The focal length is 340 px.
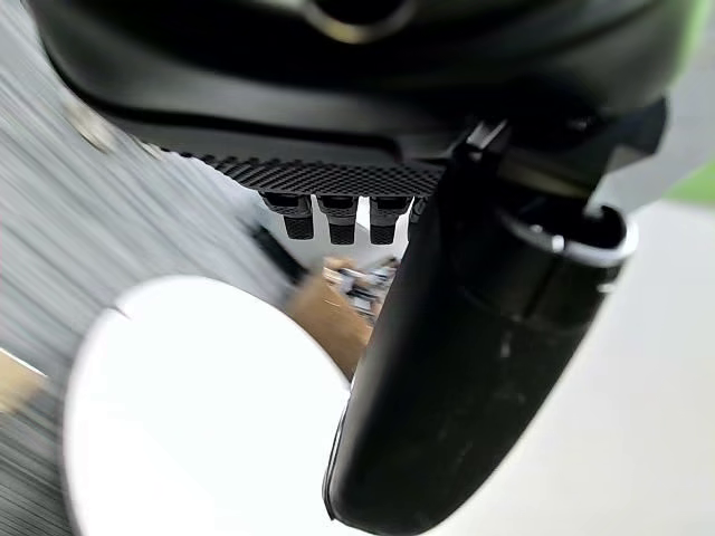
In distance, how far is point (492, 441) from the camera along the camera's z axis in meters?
0.071

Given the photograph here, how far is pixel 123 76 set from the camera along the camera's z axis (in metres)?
0.048

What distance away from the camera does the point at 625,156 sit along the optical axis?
0.052 m

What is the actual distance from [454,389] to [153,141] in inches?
2.86

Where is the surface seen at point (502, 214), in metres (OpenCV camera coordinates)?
(0.021, -0.011, 0.054)

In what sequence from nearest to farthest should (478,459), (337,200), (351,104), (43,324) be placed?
(351,104), (478,459), (337,200), (43,324)

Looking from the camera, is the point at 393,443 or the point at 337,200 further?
the point at 337,200

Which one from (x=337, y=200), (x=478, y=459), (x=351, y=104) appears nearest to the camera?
(x=351, y=104)

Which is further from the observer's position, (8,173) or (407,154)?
(8,173)

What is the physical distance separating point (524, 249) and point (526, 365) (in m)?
0.022

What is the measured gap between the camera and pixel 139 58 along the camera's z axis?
46mm

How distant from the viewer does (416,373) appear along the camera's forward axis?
0.067 m

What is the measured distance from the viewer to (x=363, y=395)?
81mm

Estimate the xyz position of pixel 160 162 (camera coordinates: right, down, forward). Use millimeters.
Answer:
(-916, -519, 1451)

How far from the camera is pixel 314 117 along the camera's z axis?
55 millimetres

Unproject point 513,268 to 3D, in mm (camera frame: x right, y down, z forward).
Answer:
(22, -2, 54)

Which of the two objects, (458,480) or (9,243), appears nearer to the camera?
(458,480)

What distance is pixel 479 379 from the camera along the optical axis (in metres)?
0.063

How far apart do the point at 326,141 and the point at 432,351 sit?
4.3 cm

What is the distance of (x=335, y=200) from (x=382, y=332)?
6.9 cm

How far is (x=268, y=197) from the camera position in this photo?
0.131 m

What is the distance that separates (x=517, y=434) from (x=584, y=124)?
0.059 meters

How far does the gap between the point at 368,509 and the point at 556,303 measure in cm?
7.1
